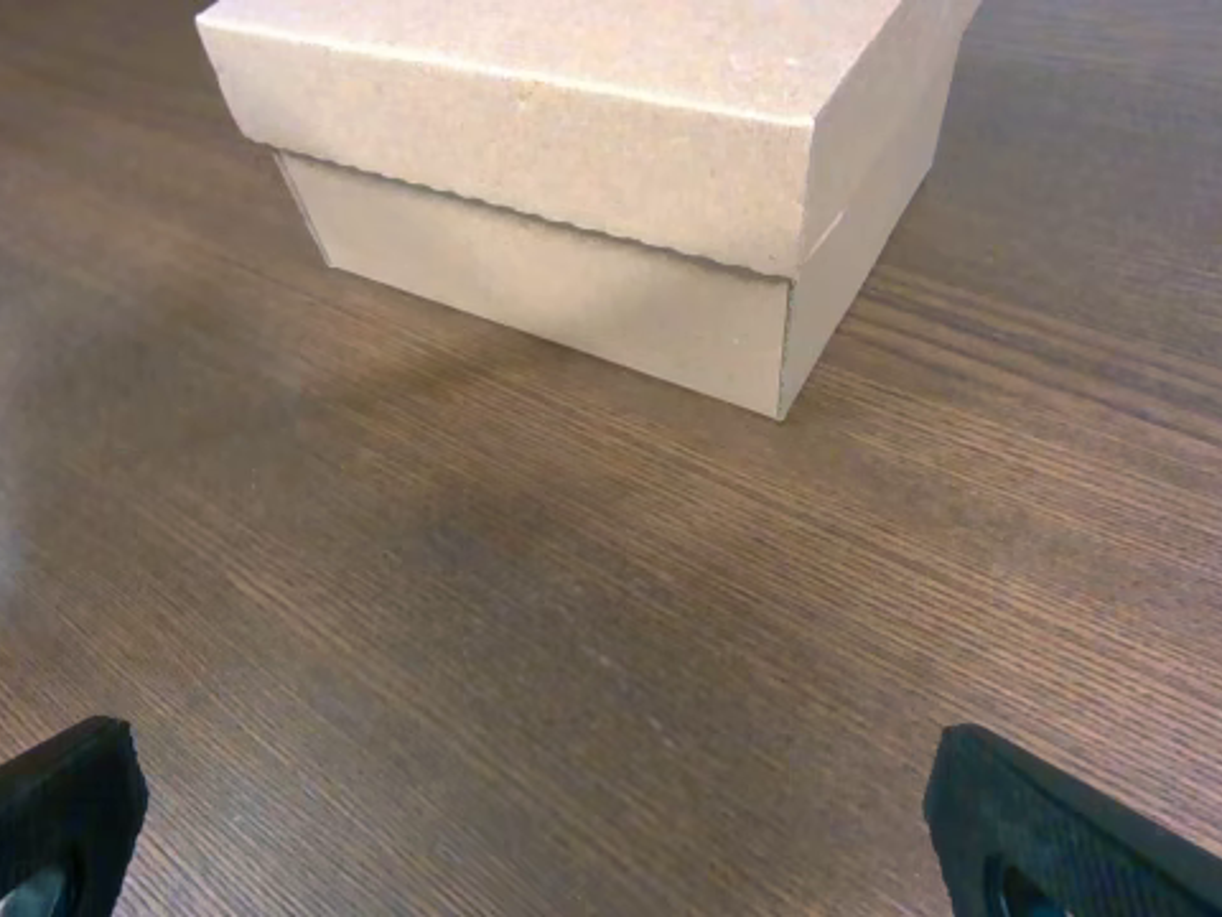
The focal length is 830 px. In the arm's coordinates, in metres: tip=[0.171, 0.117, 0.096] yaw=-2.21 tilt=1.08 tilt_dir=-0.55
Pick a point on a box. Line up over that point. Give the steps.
Box: pixel (614, 169)
Going straight down, the gripper lands at: (623, 909)
Error right in the picture: about 0.014 m
Error up in the picture: about 0.150 m
Picture right, in the arm's axes = (cos(yaw), sin(yaw)) = (cos(-2.21), sin(-2.21)) = (-0.597, -0.803)
Picture up, in the arm's axes = (-sin(yaw), cos(yaw)) = (0.803, -0.597)
Move = error right * picture right + error up * picture up = 0.014 * (-0.597, -0.803) + 0.150 * (0.803, -0.597) = (0.112, -0.101) m
Target = tip + move = (0.171, 0.117) + (0.112, -0.101) = (0.283, 0.016) m
Distance to move = sqrt(0.112^2 + (-0.101)^2) = 0.151 m
Lined up to begin with (within 0.02 m)? 0.151 >= 0.02, so no
